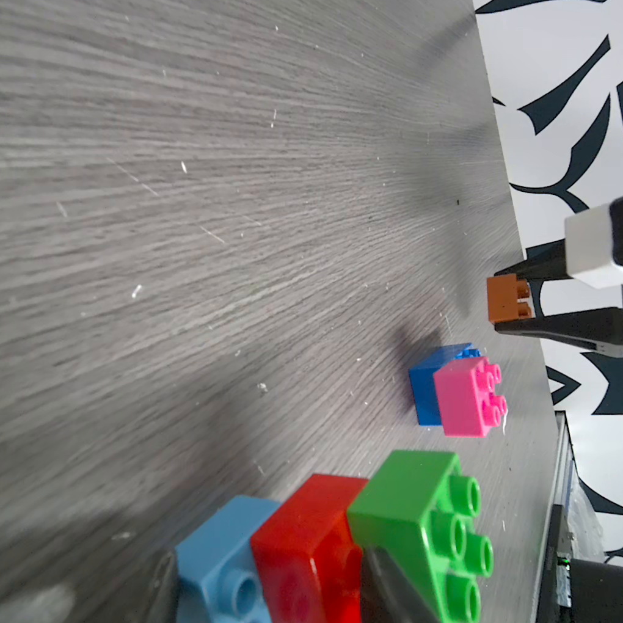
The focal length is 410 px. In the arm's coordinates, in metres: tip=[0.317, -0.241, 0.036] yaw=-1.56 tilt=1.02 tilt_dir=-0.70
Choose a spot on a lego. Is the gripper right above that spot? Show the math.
Lego: at (308, 557)
Where the gripper would land: (255, 578)
Error right in the image ≈ -0.003 m
Error up in the image ≈ 0.007 m
Image right, in the arm's axes = (cos(yaw), sin(yaw)) = (cos(-1.56), sin(-1.56)) = (0.011, -1.000)
Image up, in the arm's axes = (-sin(yaw), cos(yaw)) = (1.000, 0.011)
Move = error right × image right + error up × image up = -0.003 × (0.011, -1.000) + 0.007 × (1.000, 0.011) = (0.007, 0.003) m
New position = tip + move = (0.317, -0.241) + (0.007, 0.003) = (0.324, -0.238) m
Distance to move = √(0.007² + 0.003²) = 0.008 m
Lined up (within 0.02 m)? 0.008 < 0.02, so yes
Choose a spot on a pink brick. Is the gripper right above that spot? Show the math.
Pink brick: at (466, 378)
Where the gripper would land: (255, 578)
Error right in the image ≈ 0.133 m
Error up in the image ≈ 0.058 m
Image right, in the arm's axes = (cos(yaw), sin(yaw)) = (cos(-1.56), sin(-1.56)) = (0.011, -1.000)
Image up, in the arm's axes = (-sin(yaw), cos(yaw)) = (1.000, 0.011)
Move = error right × image right + error up × image up = 0.133 × (0.011, -1.000) + 0.058 × (1.000, 0.011) = (0.059, -0.132) m
New position = tip + move = (0.317, -0.241) + (0.059, -0.132) = (0.376, -0.373) m
Distance to move = √(0.059² + (-0.132)²) = 0.145 m
Lined up (within 0.02 m)? 0.145 ≥ 0.02, so no
